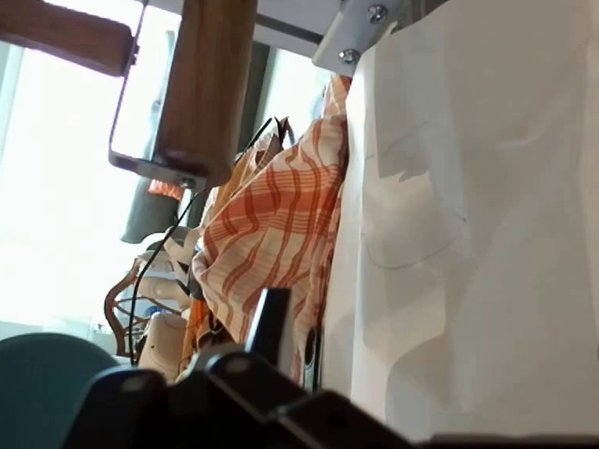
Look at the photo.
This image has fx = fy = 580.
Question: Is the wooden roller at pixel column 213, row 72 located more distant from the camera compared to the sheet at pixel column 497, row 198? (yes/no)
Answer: Yes.

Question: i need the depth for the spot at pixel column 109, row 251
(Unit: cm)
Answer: The camera is 519.4cm from the spot at pixel column 109, row 251.

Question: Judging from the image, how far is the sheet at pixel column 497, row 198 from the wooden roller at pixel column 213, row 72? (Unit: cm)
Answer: Estimated: 15.0cm.

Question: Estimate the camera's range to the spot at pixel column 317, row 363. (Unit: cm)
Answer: Maybe 42.2cm.

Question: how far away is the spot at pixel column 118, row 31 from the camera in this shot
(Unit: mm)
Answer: Looks like 289mm.

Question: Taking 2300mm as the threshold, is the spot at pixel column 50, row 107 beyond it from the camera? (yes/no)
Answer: Yes.

